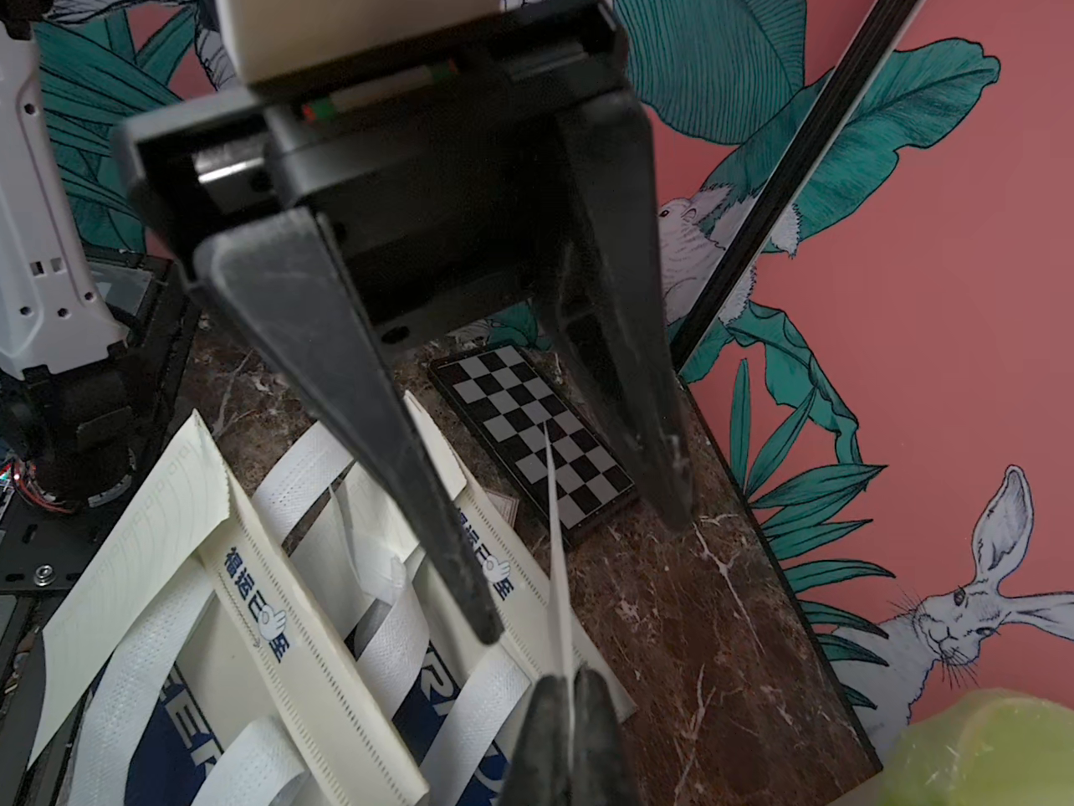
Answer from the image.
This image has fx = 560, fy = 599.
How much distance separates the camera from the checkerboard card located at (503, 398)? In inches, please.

Roughly 28.4 in

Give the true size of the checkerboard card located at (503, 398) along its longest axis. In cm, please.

Roughly 26.4 cm

